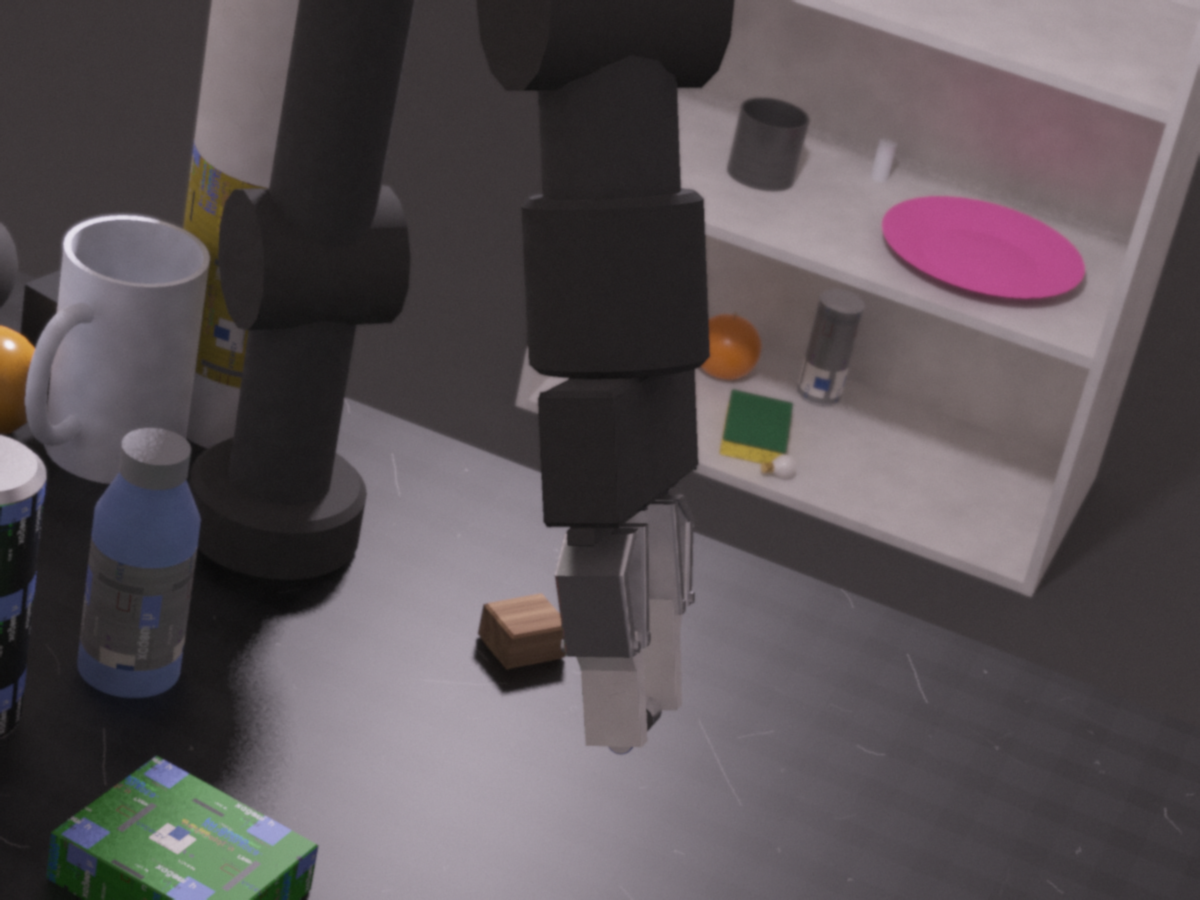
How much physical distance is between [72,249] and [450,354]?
2009mm

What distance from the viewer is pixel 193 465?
145.3cm

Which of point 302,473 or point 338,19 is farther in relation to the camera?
point 302,473

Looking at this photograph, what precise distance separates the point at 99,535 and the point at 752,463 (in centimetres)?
208.9

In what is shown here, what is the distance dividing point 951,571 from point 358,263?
1976 millimetres

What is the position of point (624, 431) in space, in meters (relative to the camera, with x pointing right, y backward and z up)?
(0.009, -1.039, 0.006)

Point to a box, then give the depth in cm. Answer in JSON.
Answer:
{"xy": [177, 845], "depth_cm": 122.0}

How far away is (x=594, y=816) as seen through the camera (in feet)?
4.36

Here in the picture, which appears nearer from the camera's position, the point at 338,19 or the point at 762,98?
the point at 338,19

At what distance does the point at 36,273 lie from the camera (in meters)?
3.45

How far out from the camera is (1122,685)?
3.13m

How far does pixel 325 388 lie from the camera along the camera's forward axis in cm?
140.4

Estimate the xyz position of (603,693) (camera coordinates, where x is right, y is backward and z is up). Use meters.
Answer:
(0.001, -1.073, -0.088)

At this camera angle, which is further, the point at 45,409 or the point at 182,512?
the point at 45,409

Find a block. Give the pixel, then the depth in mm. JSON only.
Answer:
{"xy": [522, 630], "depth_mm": 1405}

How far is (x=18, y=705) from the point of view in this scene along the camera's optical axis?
1.29 meters

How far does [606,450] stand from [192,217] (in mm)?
510

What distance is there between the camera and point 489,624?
55.80 inches

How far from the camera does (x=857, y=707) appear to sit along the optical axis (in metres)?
1.44
